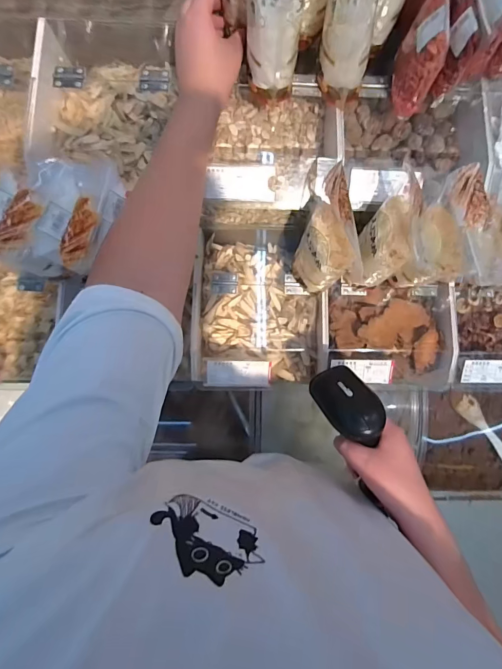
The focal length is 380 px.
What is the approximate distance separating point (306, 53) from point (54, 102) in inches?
13.90

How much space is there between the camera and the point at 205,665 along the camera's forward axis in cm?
19.6

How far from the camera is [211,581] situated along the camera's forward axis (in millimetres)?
234

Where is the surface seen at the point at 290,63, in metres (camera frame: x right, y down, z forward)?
(0.046, -0.318, 0.416)

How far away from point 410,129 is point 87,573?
0.62 m

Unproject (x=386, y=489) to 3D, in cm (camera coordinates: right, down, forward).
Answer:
(14.4, 16.1, 41.2)

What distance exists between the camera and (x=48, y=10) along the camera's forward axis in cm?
47.6

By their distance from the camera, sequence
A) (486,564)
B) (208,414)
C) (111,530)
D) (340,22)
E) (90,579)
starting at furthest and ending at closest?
(486,564) → (208,414) → (340,22) → (111,530) → (90,579)

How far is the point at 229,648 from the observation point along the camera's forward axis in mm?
206

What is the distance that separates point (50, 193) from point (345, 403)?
0.40m

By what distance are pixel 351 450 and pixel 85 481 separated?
286 millimetres

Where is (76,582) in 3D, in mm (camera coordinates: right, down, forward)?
(-88, 124, 206)

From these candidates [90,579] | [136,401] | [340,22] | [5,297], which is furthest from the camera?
[5,297]

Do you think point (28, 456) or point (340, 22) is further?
point (340, 22)

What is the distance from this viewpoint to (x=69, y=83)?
47.1 centimetres

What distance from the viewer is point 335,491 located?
0.44 metres

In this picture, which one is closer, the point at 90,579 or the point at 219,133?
the point at 90,579

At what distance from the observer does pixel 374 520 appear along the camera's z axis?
377 mm

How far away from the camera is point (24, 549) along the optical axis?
0.21 m

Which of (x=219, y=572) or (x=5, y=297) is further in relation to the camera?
(x=5, y=297)

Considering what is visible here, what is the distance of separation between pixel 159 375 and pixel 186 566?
146 mm

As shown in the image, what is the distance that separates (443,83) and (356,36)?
0.14 metres

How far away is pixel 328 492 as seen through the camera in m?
0.43
